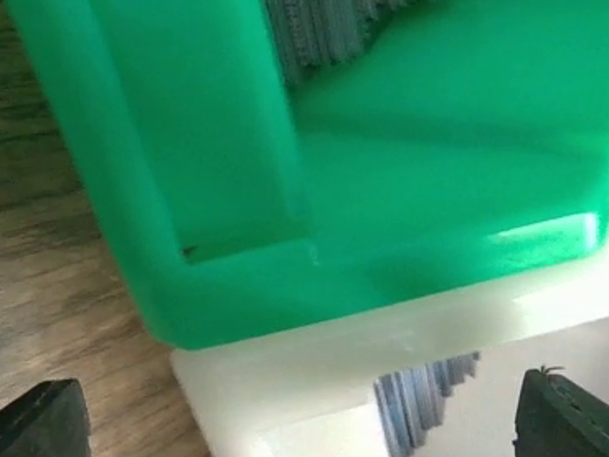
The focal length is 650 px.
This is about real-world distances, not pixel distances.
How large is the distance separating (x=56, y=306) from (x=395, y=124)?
70mm

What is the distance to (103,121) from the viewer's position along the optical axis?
77 millimetres

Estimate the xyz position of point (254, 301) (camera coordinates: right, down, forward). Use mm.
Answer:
(-7, 10, 93)

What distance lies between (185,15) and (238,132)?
0.016m

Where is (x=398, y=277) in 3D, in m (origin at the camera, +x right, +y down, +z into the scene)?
(0.013, 0.007, 0.093)

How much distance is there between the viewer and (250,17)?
0.077m

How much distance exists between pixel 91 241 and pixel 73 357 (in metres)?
0.021

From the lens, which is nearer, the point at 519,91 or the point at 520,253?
the point at 520,253

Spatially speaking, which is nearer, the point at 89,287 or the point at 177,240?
the point at 177,240

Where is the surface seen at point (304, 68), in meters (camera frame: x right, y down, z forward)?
(0.000, -0.037, 0.146)

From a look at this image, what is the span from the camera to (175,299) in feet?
0.299

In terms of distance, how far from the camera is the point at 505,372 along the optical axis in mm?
218

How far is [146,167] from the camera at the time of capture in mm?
82

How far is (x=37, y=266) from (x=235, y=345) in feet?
0.129

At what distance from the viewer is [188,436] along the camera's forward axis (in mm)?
146

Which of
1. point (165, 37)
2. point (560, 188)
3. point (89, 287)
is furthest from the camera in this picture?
point (89, 287)

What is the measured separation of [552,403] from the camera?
0.277 feet

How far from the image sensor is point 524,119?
0.117 m

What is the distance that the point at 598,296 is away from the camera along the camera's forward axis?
99 millimetres

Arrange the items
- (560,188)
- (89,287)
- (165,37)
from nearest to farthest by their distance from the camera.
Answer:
1. (165,37)
2. (560,188)
3. (89,287)

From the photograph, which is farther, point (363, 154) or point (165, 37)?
point (363, 154)

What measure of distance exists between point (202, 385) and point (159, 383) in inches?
1.58
